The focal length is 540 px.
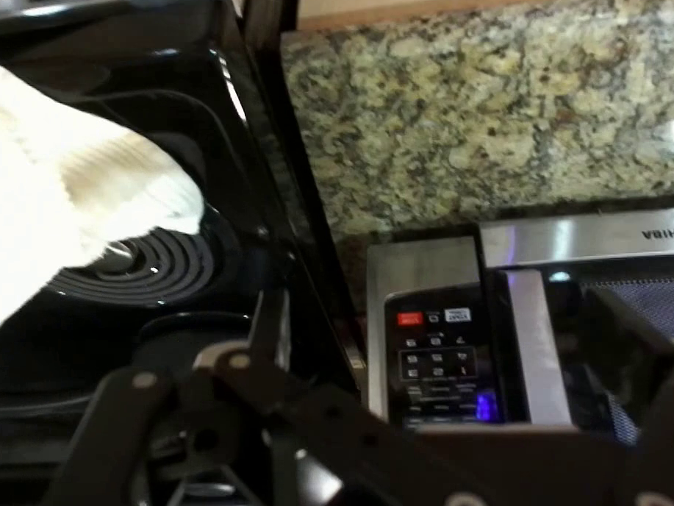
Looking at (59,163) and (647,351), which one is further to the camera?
(59,163)

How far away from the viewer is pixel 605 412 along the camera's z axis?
1.265 ft

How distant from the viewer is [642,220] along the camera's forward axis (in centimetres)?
45.8

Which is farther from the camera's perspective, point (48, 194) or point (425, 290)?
point (425, 290)

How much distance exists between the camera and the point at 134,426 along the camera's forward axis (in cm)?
9.3

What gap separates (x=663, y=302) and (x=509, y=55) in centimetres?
23.3

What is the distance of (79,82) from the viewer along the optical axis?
29.6 centimetres

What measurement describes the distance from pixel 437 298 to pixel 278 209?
16.6 centimetres

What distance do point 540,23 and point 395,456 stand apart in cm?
32.9

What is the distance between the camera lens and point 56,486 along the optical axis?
8.1cm

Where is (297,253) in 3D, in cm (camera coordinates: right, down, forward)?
(-3.3, 0.0, 44.6)

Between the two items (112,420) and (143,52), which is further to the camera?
(143,52)

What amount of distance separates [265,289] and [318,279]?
0.050m

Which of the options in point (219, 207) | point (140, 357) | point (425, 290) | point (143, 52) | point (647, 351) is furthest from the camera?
point (140, 357)

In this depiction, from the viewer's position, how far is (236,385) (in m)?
0.107

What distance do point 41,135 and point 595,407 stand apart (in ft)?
1.323

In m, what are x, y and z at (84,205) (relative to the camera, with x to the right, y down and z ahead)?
(-0.160, -0.030, 0.342)

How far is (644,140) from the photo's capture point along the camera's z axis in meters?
0.417

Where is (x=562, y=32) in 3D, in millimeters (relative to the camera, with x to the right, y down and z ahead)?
(141, -138, 339)

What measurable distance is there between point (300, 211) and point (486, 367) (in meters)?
0.194

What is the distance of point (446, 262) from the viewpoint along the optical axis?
484 millimetres

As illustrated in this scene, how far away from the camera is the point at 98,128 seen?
1.031 ft

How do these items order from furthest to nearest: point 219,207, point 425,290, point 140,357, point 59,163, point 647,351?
1. point 140,357
2. point 425,290
3. point 219,207
4. point 59,163
5. point 647,351
